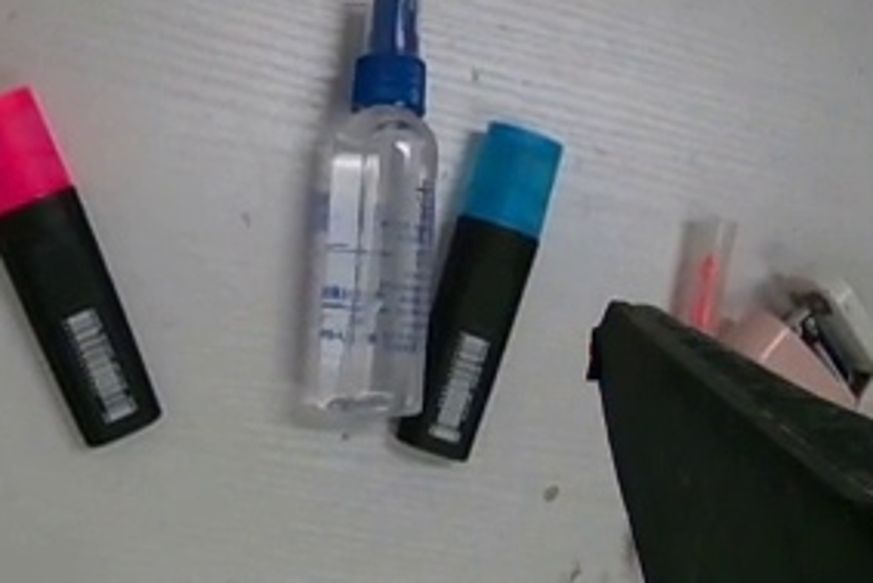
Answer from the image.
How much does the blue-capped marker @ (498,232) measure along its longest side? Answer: 10.4 centimeters
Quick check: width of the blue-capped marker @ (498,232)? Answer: 2.6 centimeters
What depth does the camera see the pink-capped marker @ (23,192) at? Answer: 34.2 centimeters
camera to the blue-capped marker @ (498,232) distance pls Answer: 37.4 centimeters
